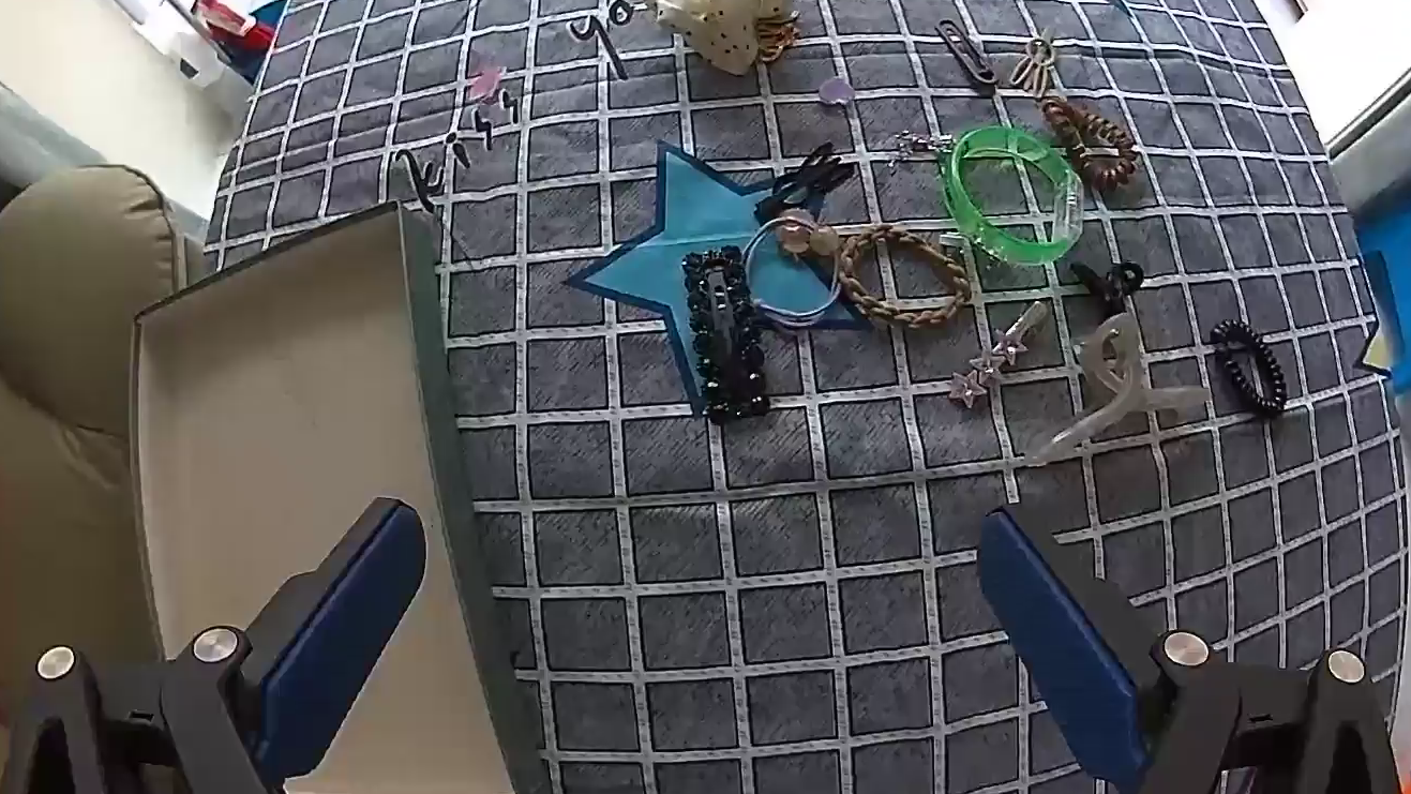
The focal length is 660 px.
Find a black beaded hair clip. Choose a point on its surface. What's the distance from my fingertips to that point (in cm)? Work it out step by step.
Where the fingertips would meet: pixel (696, 487), depth ≈ 13.1 cm
Black beaded hair clip: pixel (722, 310), depth ≈ 29.8 cm
Ahead = object depth - fingertip depth = 29.8 - 13.1 = 16.7 cm
Right of the fingertips ≈ 1.2 cm
Down from the fingertips ≈ -3.7 cm
Straight-line distance = sqrt(ahead^2 + right^2 + down^2) = sqrt(16.7^2 + 1.2^2 + (-3.7)^2) = 17.1 cm
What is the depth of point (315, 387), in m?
0.301
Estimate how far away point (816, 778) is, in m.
0.234
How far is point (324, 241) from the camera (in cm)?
30.1
